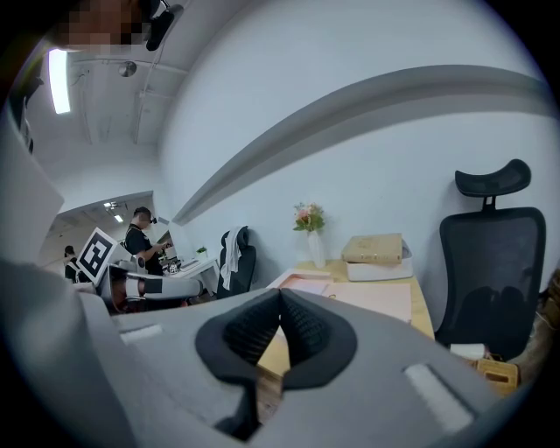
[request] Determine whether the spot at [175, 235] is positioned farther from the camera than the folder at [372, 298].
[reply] yes
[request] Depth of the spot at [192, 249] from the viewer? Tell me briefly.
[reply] The spot at [192, 249] has a depth from the camera of 83.5 in.
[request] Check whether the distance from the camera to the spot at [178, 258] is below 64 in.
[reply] no
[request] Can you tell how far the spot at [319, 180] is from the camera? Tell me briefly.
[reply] Seen from the camera, the spot at [319, 180] lies at a depth of 26.5 in.
